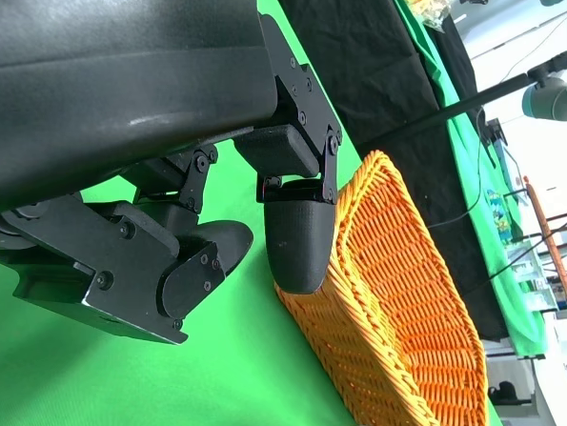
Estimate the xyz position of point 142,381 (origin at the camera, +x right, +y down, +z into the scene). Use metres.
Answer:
(-0.076, 0.091, 0.198)

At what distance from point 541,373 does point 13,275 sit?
130.0cm

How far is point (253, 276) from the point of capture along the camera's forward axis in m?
0.294

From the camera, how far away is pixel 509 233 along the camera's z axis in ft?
2.817

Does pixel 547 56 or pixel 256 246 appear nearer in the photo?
pixel 256 246

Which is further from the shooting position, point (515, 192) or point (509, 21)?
point (509, 21)

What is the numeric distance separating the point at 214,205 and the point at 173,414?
5.64 inches

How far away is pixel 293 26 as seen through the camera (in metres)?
0.756

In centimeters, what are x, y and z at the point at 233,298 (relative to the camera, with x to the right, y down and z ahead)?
(-3.6, 6.2, 27.0)

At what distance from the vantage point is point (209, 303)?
0.822 feet

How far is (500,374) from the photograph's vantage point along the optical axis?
5.391ft

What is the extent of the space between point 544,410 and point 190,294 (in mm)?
1291

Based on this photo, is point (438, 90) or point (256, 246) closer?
point (256, 246)

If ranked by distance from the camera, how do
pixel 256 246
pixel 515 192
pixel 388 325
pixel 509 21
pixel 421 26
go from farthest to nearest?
pixel 509 21
pixel 515 192
pixel 421 26
pixel 388 325
pixel 256 246

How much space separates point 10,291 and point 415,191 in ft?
2.569

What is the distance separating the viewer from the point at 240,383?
0.249m

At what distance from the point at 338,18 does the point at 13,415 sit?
76.0 centimetres

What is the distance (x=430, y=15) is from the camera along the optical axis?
2.480 feet

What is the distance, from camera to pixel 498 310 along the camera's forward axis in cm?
87.4

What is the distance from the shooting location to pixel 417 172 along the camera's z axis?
0.805 metres

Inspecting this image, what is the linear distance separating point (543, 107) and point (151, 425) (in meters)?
1.483

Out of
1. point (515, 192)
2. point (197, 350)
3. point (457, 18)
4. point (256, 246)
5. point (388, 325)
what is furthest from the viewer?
point (457, 18)

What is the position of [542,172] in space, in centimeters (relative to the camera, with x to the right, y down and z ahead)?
(123.0, -19.5, 174.4)
